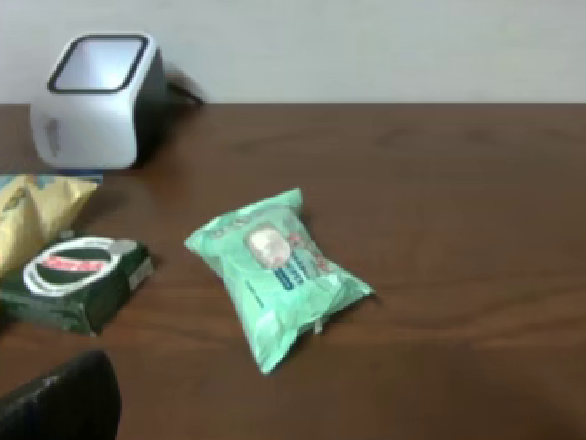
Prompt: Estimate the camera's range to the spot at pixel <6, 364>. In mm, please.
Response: ~339 mm

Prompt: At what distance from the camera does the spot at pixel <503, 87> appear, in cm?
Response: ~56.8 cm

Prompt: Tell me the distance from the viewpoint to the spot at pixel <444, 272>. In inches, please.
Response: ~14.2 in

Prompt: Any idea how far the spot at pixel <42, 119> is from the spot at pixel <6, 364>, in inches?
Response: ~9.1 in

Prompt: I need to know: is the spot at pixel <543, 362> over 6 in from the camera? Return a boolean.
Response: true

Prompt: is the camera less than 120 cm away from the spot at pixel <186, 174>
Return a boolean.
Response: true

